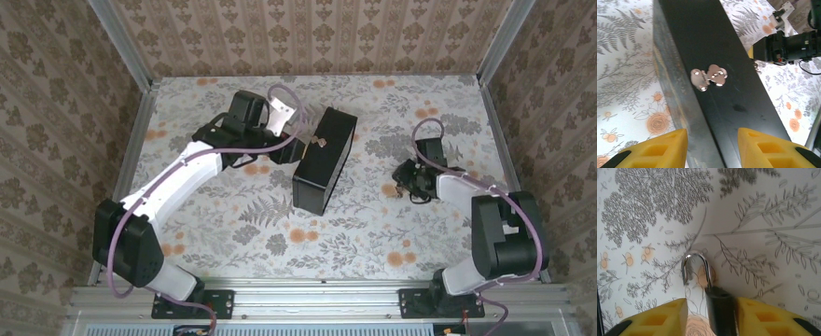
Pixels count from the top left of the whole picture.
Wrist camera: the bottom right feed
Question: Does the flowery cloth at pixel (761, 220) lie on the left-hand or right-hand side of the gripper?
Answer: right

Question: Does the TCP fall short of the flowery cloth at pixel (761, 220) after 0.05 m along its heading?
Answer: no

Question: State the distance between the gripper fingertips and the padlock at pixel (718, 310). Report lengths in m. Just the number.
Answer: 0.006

